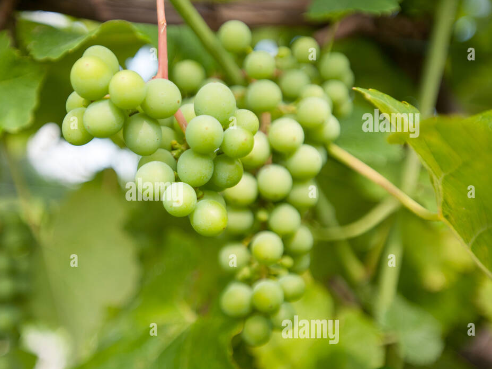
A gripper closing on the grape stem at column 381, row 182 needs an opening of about 0.003 m.
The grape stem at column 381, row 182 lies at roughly 0.271 m from the camera.
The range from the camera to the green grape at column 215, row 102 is 0.218 m.
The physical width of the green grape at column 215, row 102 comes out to 0.013 m.
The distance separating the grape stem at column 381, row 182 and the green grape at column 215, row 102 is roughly 0.091 m.
